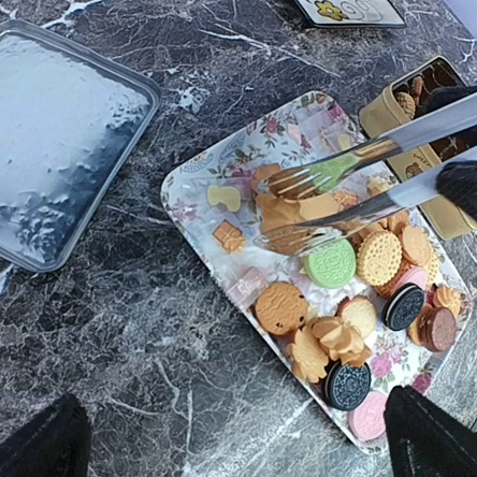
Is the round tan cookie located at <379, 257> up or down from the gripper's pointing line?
down
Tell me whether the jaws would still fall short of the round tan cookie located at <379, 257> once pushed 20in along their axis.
nope
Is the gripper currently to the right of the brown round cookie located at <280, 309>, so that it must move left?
nope
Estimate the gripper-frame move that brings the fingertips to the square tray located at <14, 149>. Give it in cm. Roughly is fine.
left 17, up 4 and forward 19
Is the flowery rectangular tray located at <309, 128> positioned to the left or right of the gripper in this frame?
right
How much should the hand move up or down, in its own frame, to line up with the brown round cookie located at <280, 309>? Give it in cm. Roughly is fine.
down 8
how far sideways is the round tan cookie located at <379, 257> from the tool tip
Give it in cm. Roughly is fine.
right 12
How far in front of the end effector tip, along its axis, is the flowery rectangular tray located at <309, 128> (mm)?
287
